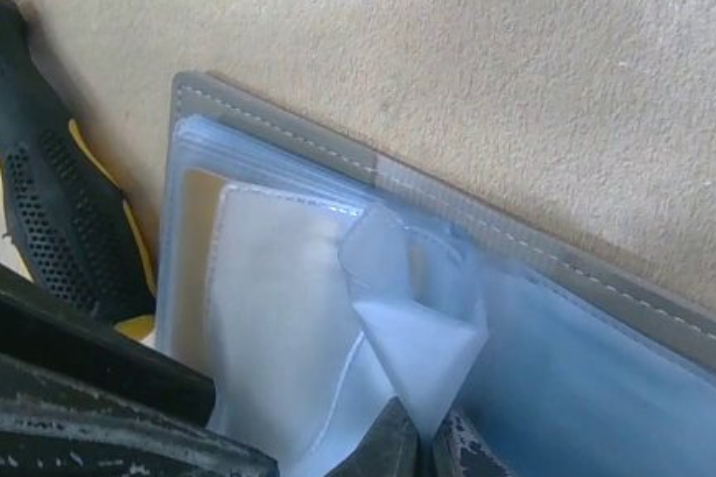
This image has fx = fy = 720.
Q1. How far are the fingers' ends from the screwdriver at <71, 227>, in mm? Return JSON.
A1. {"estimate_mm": 100}

